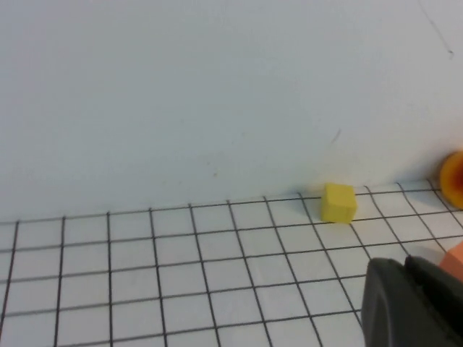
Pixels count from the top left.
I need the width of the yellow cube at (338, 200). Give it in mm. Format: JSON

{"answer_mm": 46}

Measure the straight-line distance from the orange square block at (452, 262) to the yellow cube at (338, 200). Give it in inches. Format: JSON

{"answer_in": 6.2}

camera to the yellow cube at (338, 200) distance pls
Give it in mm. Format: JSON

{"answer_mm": 591}

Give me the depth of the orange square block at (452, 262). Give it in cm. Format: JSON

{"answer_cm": 48.7}

